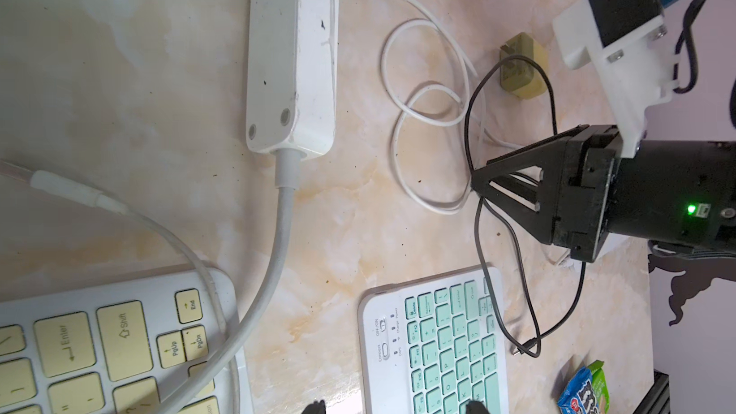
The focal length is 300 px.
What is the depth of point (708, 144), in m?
0.17
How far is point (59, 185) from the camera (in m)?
0.12
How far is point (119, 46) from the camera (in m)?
0.13
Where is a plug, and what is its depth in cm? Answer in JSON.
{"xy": [290, 115], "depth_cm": 13.2}
